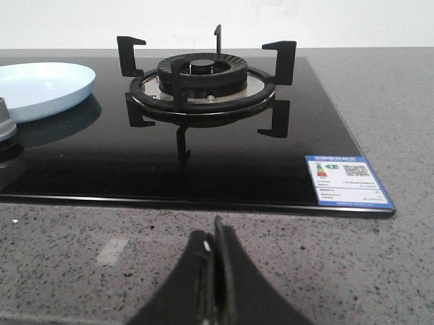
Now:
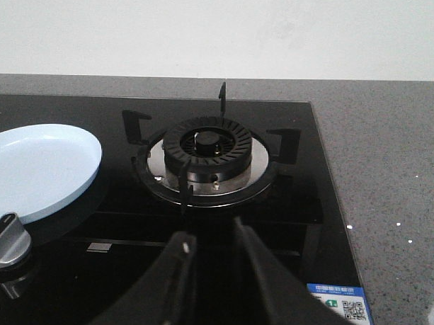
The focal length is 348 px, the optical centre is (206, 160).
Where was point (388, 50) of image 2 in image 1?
[379, 15]
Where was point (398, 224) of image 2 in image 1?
[398, 125]
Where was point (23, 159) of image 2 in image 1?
[16, 89]
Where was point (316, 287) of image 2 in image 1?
[314, 157]
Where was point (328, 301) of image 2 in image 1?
[328, 166]
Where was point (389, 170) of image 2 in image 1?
[386, 95]
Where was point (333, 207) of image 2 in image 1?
[331, 113]
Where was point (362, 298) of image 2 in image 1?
[364, 163]
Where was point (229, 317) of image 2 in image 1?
[223, 177]
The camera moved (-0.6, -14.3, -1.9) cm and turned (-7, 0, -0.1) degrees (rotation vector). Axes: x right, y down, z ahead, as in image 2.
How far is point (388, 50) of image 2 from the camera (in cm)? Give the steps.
In image 1: (379, 15)
Lens distortion: small
Corrected for the turn = (379, 15) rotated by (7, 0, 0.1) degrees = (390, -38)
Parallax in y = -38 − 50 = -88 px
Pixels from centre = -38 − 160 = -198 px
Depth = (focal length × move down − pixels from centre × move ahead) / parallax = (348 × (-14.3) − (-198) × (-1.9)) / (-88) = (-4976.4 − 376.2) / (-88) = -5352.6 / (-88) = 60.8 cm
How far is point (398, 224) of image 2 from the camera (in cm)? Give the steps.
In image 1: (398, 125)
Lens distortion: small
Corrected for the turn = (398, 125) rotated by (7, 0, 0.1) degrees = (402, 82)
Parallax in y = 82 − 224 = -142 px
Pixels from centre = 82 − 160 = -78 px
Depth = (focal length × move down − pixels from centre × move ahead) / parallax = (348 × (-14.3) − (-78) × (-1.9)) / (-142) = (-4976.4 − 148.2) / (-142) = -5124.6 / (-142) = 36.1 cm
